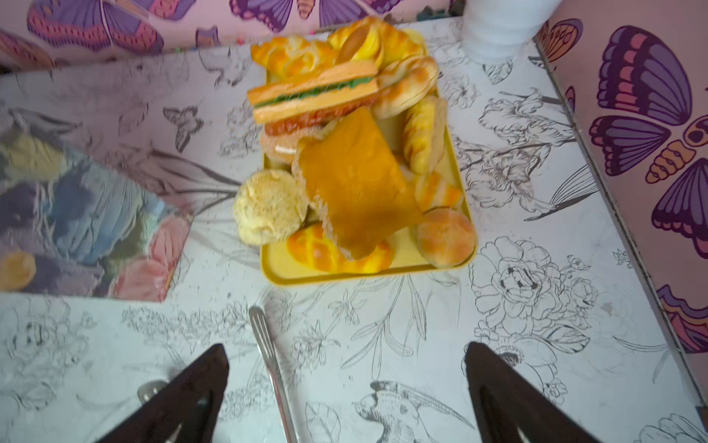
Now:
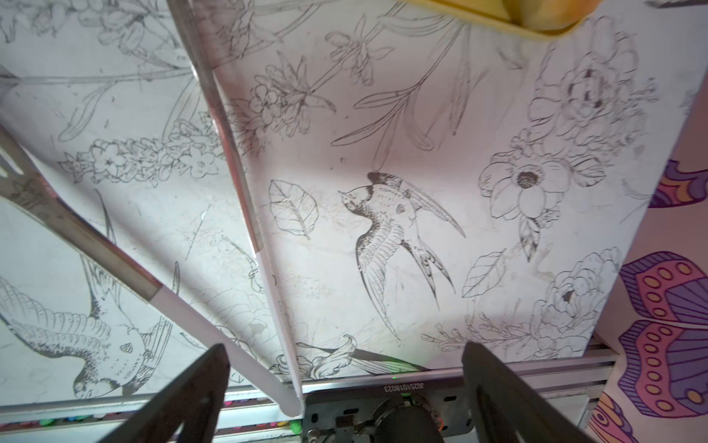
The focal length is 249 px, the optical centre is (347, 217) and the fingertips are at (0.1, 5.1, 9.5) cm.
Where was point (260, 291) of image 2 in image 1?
out of view
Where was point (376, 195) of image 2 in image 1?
[380, 400]
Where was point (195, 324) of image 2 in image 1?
out of view
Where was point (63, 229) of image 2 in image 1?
out of view
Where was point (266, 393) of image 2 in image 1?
out of view
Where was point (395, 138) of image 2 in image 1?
[383, 352]
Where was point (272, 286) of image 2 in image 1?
out of view
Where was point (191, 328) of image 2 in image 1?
out of view
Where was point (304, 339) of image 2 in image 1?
out of view
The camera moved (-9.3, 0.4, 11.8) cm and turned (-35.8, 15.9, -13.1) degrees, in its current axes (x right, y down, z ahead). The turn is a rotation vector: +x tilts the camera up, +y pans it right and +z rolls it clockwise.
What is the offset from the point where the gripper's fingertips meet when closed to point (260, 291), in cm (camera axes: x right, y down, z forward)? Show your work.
Match in image 1: out of view, so can't triangulate
Depth by eye: about 20.1 cm
Right of the camera: about -7.0 cm
Down from the camera: about 5.6 cm
From the fingertips = (right, down, depth) - fingertips = (-7.0, 5.6, 20.1) - (0.1, 5.1, 9.5) = (-7.1, 0.5, 10.6) cm
Would the fingertips close on that exact spot? no
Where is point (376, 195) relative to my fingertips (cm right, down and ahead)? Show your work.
Match in image 1: (380, 400)
Lens distortion: small
Corrected for the turn = (380, 400) rotated by (35.8, -15.9, 13.1) degrees = (290, 216)
Disparity in x = 290 - 376 = -86 px
Pixels from centre = 290 - 347 = -57 px
Depth = (focal length * move right - pixels from centre * move ahead) / disparity = (249 * (-9.3) - (-57) * 11.8) / (-86) = (-2315.7 - (-672.6)) / (-86) = -1643.1 / (-86) = 19.1 cm
Right of the camera = (x - centre x) * depth / focal length = (376 - 347) * 19.1 / 249 = 2.2 cm
Down from the camera = (y - centre y) * depth / focal length = (195 - 217) * 19.1 / 249 = -1.7 cm
From the fingertips = (right, down, depth) - fingertips = (2.2, -1.7, 19.1) - (0.1, 5.1, 9.5) = (2.1, -6.8, 9.6) cm
Would the fingertips close on that exact spot? no
